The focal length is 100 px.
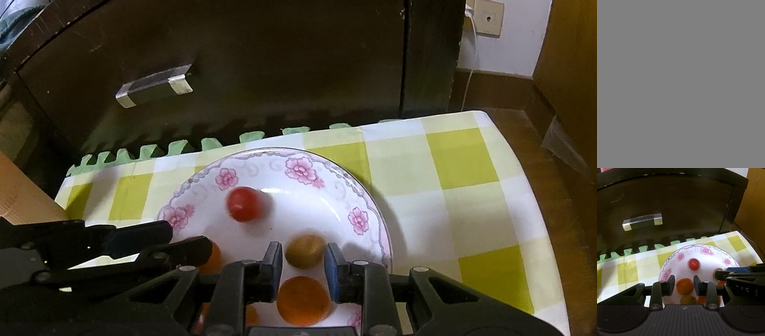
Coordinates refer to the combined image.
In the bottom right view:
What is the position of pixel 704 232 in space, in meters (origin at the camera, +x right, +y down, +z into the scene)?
(0.071, -0.060, 0.283)

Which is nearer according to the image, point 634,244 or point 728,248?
point 634,244

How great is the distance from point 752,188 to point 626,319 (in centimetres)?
88.4

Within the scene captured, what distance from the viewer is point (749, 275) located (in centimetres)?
9.4

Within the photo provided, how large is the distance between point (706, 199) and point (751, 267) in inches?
6.98

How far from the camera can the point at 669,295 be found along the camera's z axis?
0.10 metres

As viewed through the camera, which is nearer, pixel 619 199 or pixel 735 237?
pixel 619 199

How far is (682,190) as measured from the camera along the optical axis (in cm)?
17.3

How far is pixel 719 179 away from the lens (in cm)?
16.0

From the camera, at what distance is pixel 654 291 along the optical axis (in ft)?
0.27

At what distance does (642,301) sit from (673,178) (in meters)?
0.20

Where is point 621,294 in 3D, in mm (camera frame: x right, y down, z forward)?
(-54, 38, 70)

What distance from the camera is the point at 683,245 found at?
25.9 cm

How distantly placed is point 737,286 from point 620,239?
263 mm

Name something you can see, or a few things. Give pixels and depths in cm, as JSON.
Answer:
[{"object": "plate", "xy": [712, 249], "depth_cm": 22.4}]

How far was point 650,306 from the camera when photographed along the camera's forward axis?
0.06m

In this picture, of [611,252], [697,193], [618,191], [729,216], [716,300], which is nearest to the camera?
[716,300]

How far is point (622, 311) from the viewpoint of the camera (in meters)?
0.05
